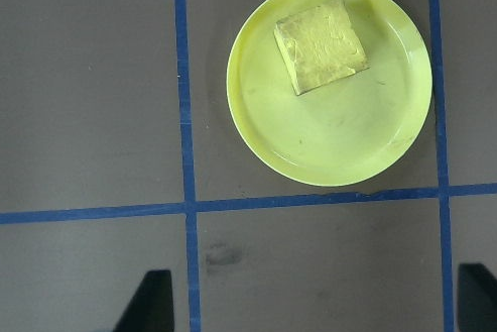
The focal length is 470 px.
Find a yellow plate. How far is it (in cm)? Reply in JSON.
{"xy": [338, 133], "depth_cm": 42.6}
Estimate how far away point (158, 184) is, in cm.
42.1
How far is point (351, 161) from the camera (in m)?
0.425
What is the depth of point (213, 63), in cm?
42.3
